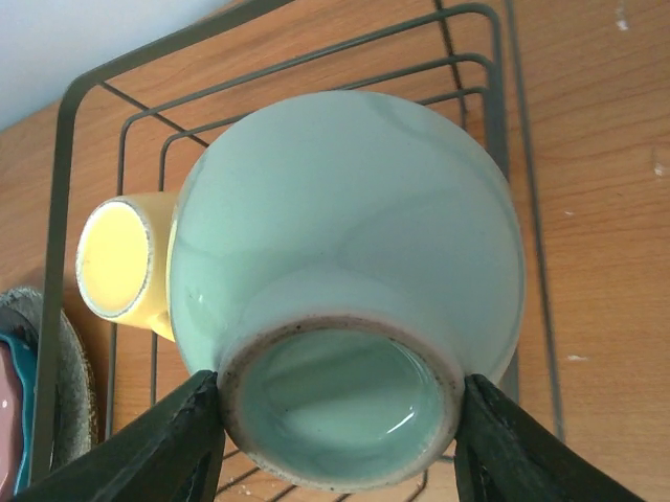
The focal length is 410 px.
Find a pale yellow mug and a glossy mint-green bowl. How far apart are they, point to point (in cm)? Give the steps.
Pale yellow mug: pixel (121, 251), depth ≈ 18.9 cm
Glossy mint-green bowl: pixel (348, 266), depth ≈ 8.7 cm
Difference in the image plane ≈ 10.2 cm
Depth difference = 18.9 - 8.7 = 10.2 cm
Total distance = √(difference in the image plane² + depth difference²) = √(10.2² + 10.2²) = 14.4 cm
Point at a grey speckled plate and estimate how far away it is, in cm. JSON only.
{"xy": [75, 417], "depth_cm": 36.3}
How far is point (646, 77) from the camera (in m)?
0.198
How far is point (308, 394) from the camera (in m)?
0.092
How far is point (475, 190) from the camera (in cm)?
9.8
